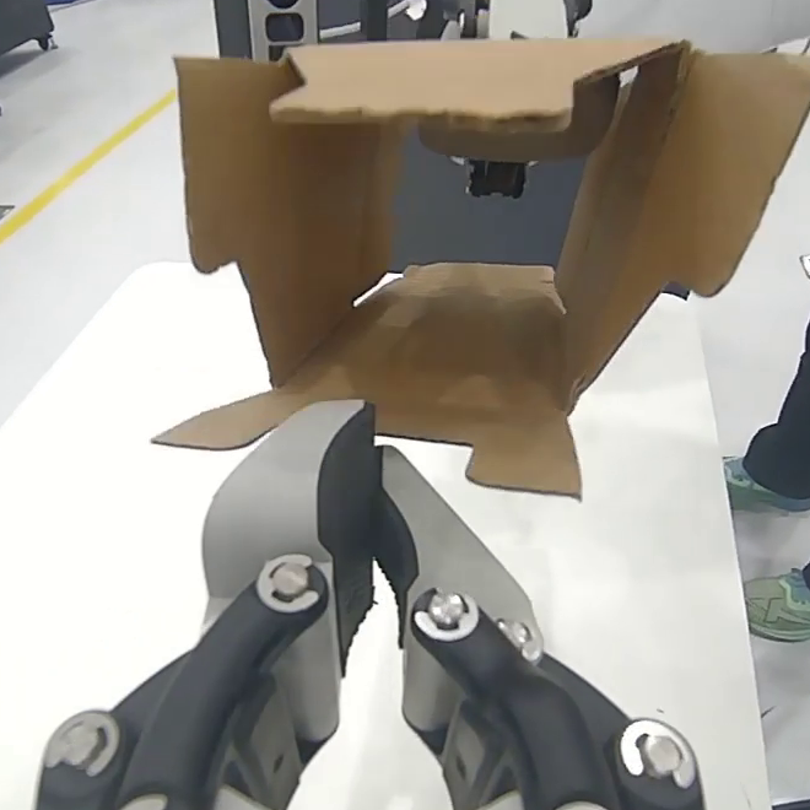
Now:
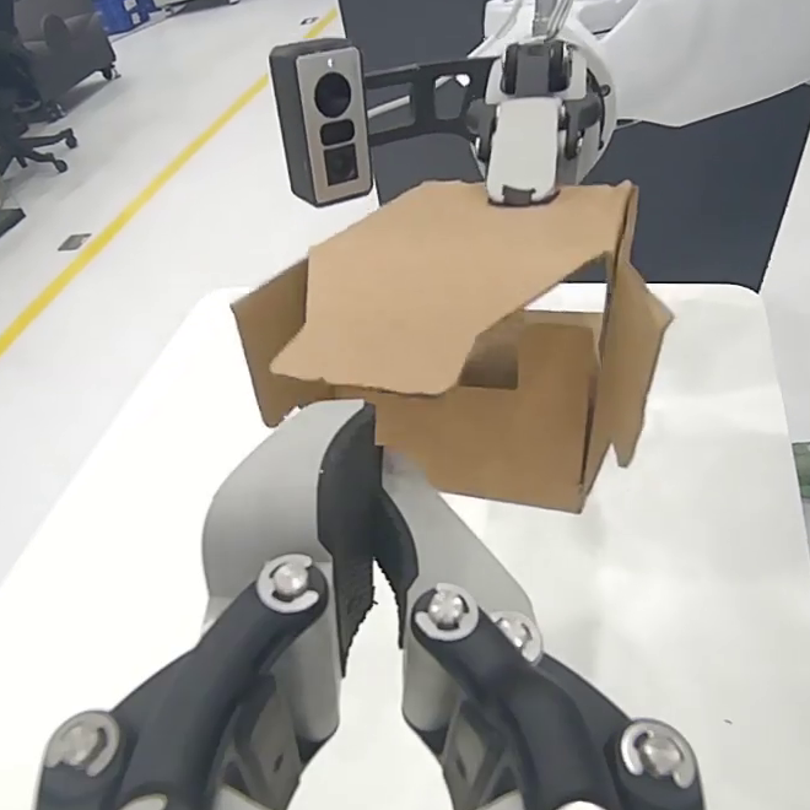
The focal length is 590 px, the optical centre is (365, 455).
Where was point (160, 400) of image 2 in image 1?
[83, 373]
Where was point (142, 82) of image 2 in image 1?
[81, 56]
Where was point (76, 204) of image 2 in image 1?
[1, 174]
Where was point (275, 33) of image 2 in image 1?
hidden
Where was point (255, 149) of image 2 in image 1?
hidden
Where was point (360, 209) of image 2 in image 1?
hidden
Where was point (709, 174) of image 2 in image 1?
hidden
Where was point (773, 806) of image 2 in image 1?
hidden
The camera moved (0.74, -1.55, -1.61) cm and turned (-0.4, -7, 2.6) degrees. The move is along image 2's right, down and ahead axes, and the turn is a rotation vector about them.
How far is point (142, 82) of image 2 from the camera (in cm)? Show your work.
Match in image 1: (81, 56)
Lens distortion: too large to triangulate
Depth by eye ~ 383.8 cm
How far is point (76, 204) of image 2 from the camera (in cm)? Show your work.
Match in image 1: (1, 174)
Lens distortion: too large to triangulate
Depth by eye ~ 271.7 cm
